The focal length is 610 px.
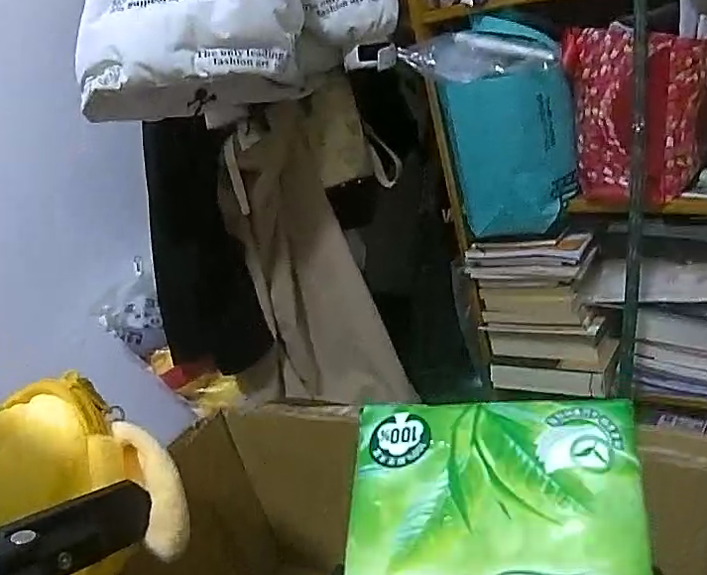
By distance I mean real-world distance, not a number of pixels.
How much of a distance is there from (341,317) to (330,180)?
0.785ft

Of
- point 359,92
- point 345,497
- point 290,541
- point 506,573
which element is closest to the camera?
point 506,573

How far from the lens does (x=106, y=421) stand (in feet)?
0.604

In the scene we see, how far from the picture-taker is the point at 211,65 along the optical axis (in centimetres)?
70.5

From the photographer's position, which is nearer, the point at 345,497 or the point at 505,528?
the point at 505,528

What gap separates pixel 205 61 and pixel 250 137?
26.4 centimetres

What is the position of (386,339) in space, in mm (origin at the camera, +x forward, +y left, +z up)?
(1059, -57, -89)

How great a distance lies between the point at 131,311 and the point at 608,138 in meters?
0.858

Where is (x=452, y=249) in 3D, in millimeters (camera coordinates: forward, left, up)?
(1078, -173, 68)

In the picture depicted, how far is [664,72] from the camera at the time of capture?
696mm

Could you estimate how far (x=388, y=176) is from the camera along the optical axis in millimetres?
1091

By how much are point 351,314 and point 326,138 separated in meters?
0.306

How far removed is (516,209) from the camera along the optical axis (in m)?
0.880

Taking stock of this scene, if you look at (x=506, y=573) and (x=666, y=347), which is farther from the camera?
(x=666, y=347)

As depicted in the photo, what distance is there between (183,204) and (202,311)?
18.4 cm

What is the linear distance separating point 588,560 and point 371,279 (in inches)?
40.58

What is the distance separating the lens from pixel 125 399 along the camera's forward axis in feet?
3.962

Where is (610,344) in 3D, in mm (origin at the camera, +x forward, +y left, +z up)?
(925, -412, -84)

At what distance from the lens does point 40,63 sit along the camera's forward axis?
104.6 cm

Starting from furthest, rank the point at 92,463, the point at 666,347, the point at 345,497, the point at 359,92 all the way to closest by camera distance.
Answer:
the point at 359,92, the point at 666,347, the point at 345,497, the point at 92,463

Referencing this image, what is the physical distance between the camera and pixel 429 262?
1115mm

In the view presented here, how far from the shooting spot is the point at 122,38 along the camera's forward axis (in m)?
0.673

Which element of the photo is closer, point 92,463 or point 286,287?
point 92,463
